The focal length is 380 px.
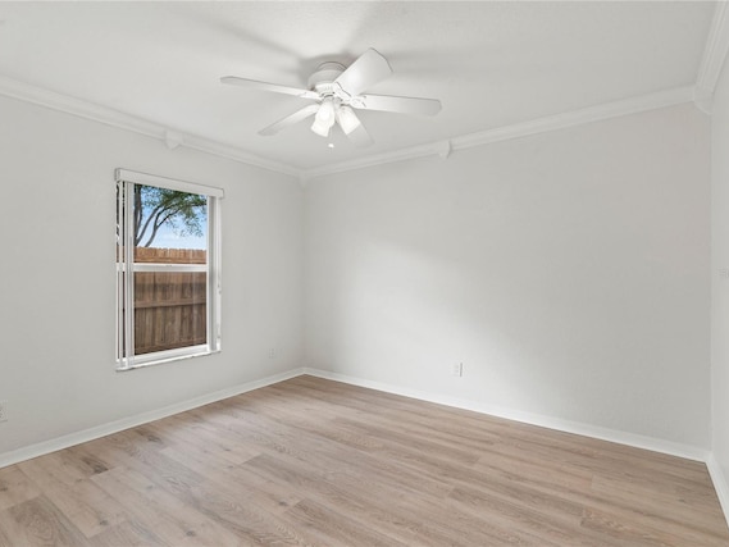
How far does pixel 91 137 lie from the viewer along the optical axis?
9.17 feet

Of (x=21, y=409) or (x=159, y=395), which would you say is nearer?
(x=21, y=409)

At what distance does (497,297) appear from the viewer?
3.33 metres

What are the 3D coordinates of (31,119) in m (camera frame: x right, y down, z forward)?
(-2.23, -1.03, 2.51)

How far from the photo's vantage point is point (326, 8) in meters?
1.75

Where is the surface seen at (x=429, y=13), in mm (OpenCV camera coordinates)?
(303, -1209, 1792)

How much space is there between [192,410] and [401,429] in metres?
1.84

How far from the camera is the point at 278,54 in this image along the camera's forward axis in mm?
2121

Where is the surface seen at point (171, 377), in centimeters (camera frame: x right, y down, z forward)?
(-170, 91, 332)

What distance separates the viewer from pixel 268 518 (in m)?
1.94

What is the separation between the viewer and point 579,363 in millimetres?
2963

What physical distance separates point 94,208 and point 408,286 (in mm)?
2727

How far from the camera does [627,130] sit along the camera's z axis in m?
2.77

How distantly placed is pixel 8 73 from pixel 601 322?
4.28m

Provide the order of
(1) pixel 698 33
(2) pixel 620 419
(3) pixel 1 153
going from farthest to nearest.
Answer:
(2) pixel 620 419 > (3) pixel 1 153 > (1) pixel 698 33

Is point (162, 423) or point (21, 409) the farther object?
point (162, 423)

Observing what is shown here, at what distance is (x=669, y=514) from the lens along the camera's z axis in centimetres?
201

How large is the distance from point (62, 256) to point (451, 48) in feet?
9.45

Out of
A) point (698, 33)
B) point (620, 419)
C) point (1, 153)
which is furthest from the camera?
point (620, 419)

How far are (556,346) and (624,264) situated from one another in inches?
30.5

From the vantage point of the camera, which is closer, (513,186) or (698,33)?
(698,33)

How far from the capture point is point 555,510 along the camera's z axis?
80.0 inches

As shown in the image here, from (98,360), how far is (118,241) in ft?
3.02
